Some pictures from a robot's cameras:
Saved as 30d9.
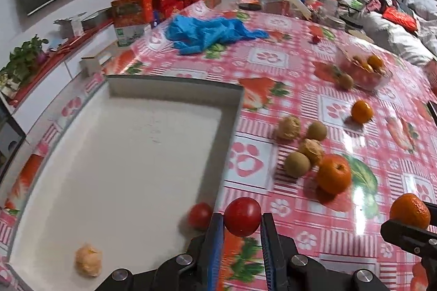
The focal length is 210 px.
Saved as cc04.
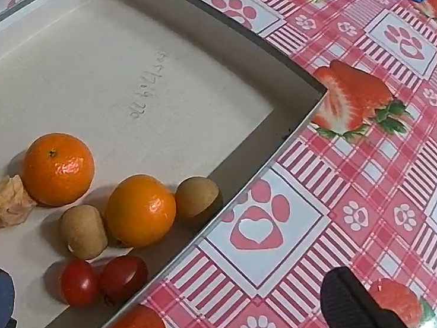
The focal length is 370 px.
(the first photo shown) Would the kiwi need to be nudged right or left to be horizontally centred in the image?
Left
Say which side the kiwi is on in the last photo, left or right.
Left
